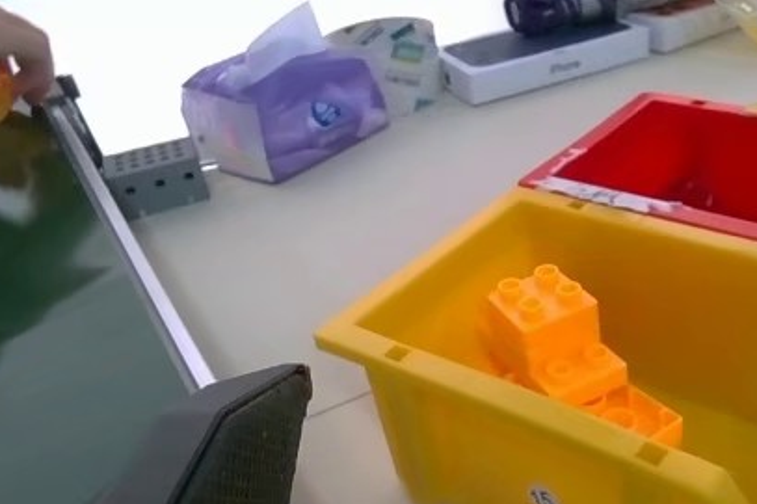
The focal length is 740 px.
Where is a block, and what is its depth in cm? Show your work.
Pixel: (151, 177)
Edge pixels: (146, 147), (163, 210)
Size in pixels = √((163 - 146)² + (210 - 147)²) = 65 px
Real size ≈ 4.6 cm
Depth = focal length × real size / size in pixels = 740 × 4.6 / 65 = 52.4 cm
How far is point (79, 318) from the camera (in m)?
0.28
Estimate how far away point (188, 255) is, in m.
0.46
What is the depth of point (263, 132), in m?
0.51
